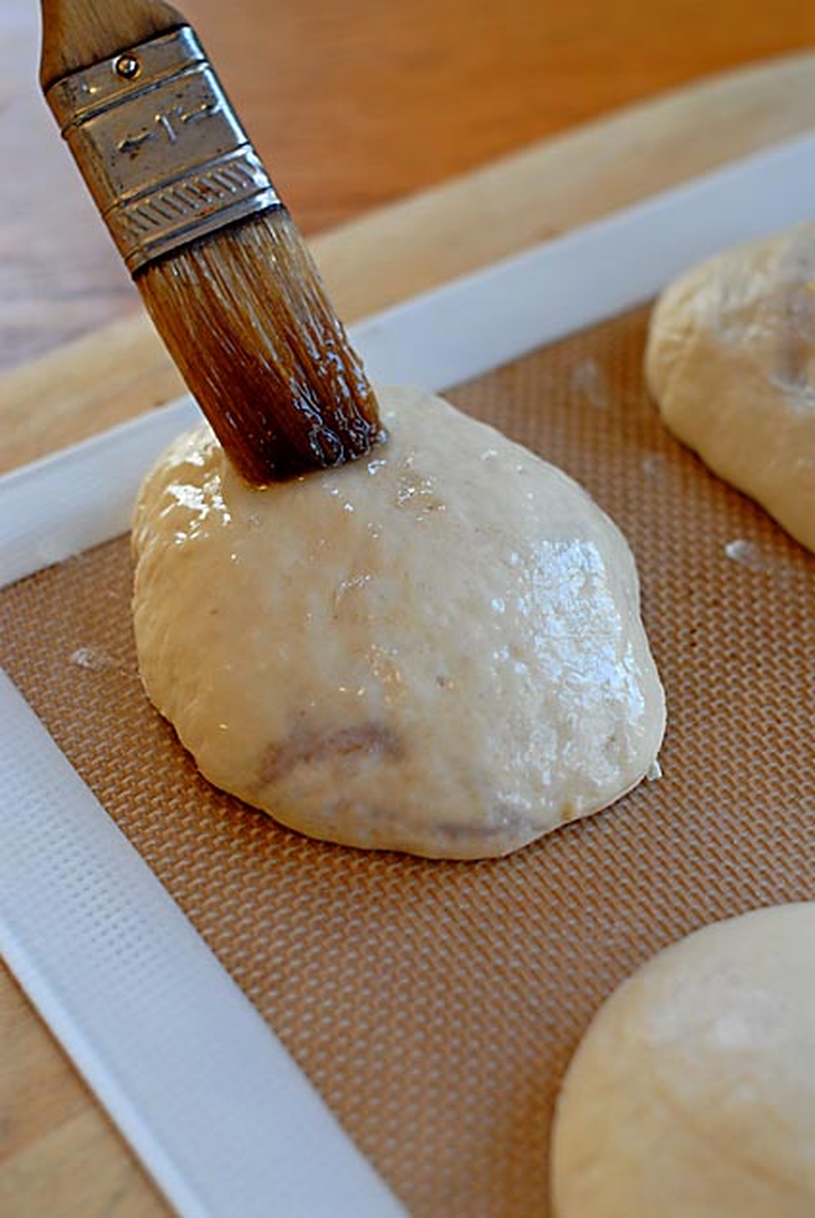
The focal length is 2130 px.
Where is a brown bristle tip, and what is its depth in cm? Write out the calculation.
Pixel: (263, 350)
Edge pixels: (200, 240), (328, 465)
Span in the image = sqrt((328 - 200)**2 + (465 - 240)**2) = 259 px
Real span ~ 4.3 cm
Distance = focal length * real span / span in the image = 2130 * 4.3 / 259 = 35.4 cm
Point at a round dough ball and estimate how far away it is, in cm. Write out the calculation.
Pixel: (399, 639)
Edge pixels: (139, 562), (660, 712)
Span in the image = sqrt((660 - 139)**2 + (712 - 562)**2) = 542 px
Real span ~ 9.2 cm
Distance = focal length * real span / span in the image = 2130 * 9.2 / 542 = 36.2 cm
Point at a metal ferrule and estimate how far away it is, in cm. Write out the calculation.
Pixel: (160, 146)
Edge pixels: (108, 60), (209, 231)
Span in the image = sqrt((209 - 108)**2 + (231 - 60)**2) = 199 px
Real span ~ 3.2 cm
Distance = focal length * real span / span in the image = 2130 * 3.2 / 199 = 34.3 cm
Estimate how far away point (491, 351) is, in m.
0.447
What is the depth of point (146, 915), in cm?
34.5
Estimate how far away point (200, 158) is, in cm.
34.8
